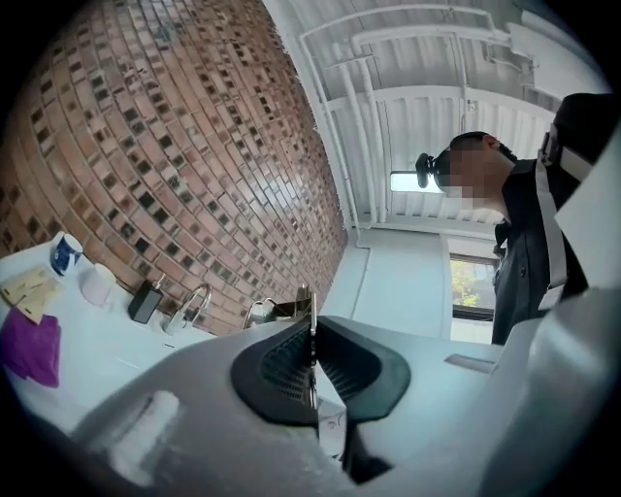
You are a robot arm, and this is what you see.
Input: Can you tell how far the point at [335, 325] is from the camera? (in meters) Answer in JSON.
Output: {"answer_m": 0.086}
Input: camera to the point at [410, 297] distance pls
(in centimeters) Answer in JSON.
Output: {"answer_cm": 130.6}
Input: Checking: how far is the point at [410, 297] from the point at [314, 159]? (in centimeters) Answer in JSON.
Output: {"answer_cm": 162.0}
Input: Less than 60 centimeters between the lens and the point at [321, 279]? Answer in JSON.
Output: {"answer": false}
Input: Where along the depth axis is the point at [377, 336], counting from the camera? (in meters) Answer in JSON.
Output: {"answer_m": 0.070}
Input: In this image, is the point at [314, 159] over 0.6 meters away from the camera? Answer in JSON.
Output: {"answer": true}
